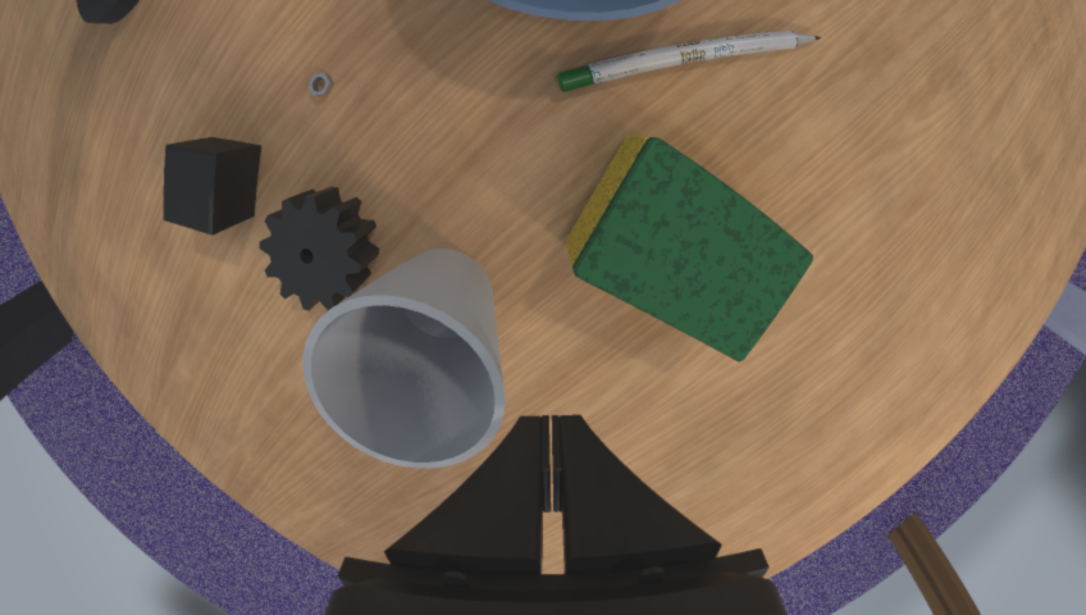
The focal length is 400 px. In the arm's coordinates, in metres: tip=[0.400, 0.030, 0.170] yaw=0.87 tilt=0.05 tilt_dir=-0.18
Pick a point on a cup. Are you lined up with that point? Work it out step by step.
Cup: at (411, 363)
Spot straight below the gripper: (543, 306)
Offset right in the image ≈ -0.059 m
Offset up in the image ≈ -0.013 m
Image right, in the arm's axes = (cos(yaw), sin(yaw)) = (cos(0.87), sin(0.87)) = (0.645, 0.764)
Image up, in the arm's axes = (-sin(yaw), cos(yaw)) = (-0.764, 0.645)
Move = offset right × image right + offset up × image up = -0.059 × (0.645, 0.764) + (-0.013) × (-0.764, 0.645) = (-0.028, -0.053) m
Goal = tip + move = (0.400, 0.030) + (-0.028, -0.053) = (0.372, -0.023) m
Distance to move = √((-0.028)² + (-0.053)²) = 0.060 m
Lined up (within 0.02 m)? 0.060 ≥ 0.02, so no
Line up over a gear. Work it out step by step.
Gear: at (324, 244)
Spot straight below the gripper: (543, 306)
Offset right in the image ≈ -0.089 m
Offset up in the image ≈ 0.042 m
Image right, in the arm's axes = (cos(yaw), sin(yaw)) = (cos(0.87), sin(0.87)) = (0.645, 0.764)
Image up, in the arm's axes = (-sin(yaw), cos(yaw)) = (-0.764, 0.645)
Move = offset right × image right + offset up × image up = -0.089 × (0.645, 0.764) + 0.042 × (-0.764, 0.645) = (-0.089, -0.041) m
Goal = tip + move = (0.400, 0.030) + (-0.089, -0.041) = (0.311, -0.011) m
Distance to move = √((-0.089)² + (-0.041)²) = 0.098 m
Lined up to begin with (within 0.02 m)? 0.098 ≥ 0.02, so no
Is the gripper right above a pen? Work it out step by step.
Pen: at (678, 57)
Spot straight below the gripper: (543, 306)
Offset right in the image ≈ 0.056 m
Offset up in the image ≈ 0.112 m
Image right, in the arm's axes = (cos(yaw), sin(yaw)) = (cos(0.87), sin(0.87)) = (0.645, 0.764)
Image up, in the arm's axes = (-sin(yaw), cos(yaw)) = (-0.764, 0.645)
Move = offset right × image right + offset up × image up = 0.056 × (0.645, 0.764) + 0.112 × (-0.764, 0.645) = (-0.049, 0.115) m
Goal = tip + move = (0.400, 0.030) + (-0.049, 0.115) = (0.351, 0.145) m
Distance to move = √((-0.049)² + 0.115²) = 0.125 m
Lined up (within 0.02 m)? 0.125 ≥ 0.02, so no
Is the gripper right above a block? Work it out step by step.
Block: at (210, 183)
Spot straight below the gripper: (543, 306)
Offset right in the image ≈ -0.136 m
Offset up in the image ≈ 0.078 m
Image right, in the arm's axes = (cos(yaw), sin(yaw)) = (cos(0.87), sin(0.87)) = (0.645, 0.764)
Image up, in the arm's axes = (-sin(yaw), cos(yaw)) = (-0.764, 0.645)
Move = offset right × image right + offset up × image up = -0.136 × (0.645, 0.764) + 0.078 × (-0.764, 0.645) = (-0.147, -0.054) m
Goal = tip + move = (0.400, 0.030) + (-0.147, -0.054) = (0.253, -0.024) m
Distance to move = √((-0.147)² + (-0.054)²) = 0.157 m
Lined up (within 0.02 m)? 0.157 ≥ 0.02, so no
